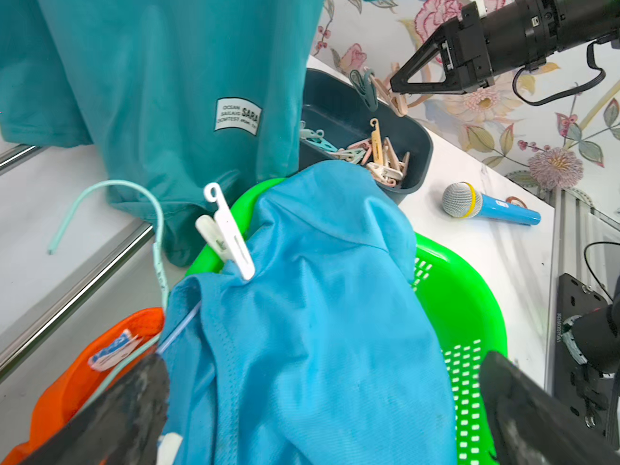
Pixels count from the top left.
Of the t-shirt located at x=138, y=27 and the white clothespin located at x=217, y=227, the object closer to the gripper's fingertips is the white clothespin.
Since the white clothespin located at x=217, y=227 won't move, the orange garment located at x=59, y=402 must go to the right in the image to meet it.
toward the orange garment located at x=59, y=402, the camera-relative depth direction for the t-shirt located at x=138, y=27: closer
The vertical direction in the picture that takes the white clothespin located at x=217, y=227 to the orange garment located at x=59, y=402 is down.
